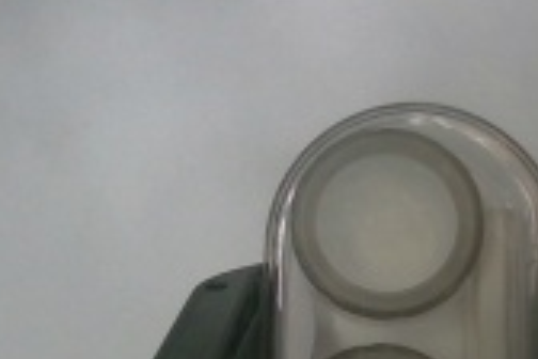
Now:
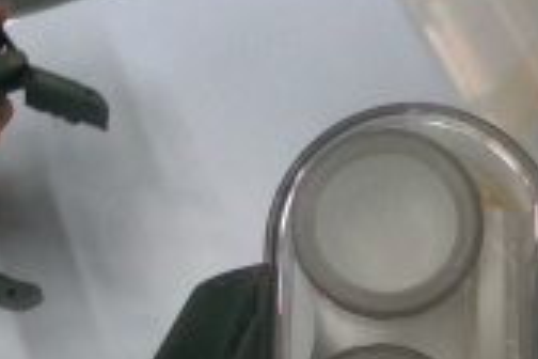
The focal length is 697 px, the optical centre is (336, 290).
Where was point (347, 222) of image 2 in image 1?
moved
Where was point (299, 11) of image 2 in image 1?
out of view
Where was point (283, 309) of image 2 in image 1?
moved
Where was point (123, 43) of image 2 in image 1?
out of view
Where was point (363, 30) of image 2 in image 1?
out of view
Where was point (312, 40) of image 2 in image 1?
out of view
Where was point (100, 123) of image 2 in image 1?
out of view
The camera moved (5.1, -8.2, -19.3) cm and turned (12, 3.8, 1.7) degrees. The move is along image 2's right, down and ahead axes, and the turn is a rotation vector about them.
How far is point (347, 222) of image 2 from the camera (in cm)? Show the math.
Same point in image 1: it moved, so can't triangulate
Depth ≈ 8.4 cm
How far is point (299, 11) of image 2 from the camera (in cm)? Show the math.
Same point in image 1: out of view, so can't triangulate
Depth ≈ 46.0 cm
